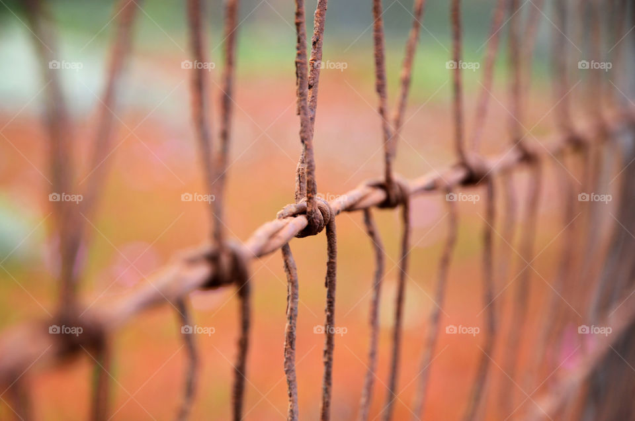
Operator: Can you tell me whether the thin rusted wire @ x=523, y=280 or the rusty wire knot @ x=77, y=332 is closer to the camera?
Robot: The rusty wire knot
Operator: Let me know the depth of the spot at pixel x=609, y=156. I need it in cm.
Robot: 57.1 cm
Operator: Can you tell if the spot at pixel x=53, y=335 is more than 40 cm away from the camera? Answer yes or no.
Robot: No
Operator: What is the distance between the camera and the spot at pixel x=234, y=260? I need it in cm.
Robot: 19.1 cm
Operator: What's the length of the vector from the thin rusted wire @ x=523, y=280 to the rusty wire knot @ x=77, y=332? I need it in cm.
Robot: 32.1 cm
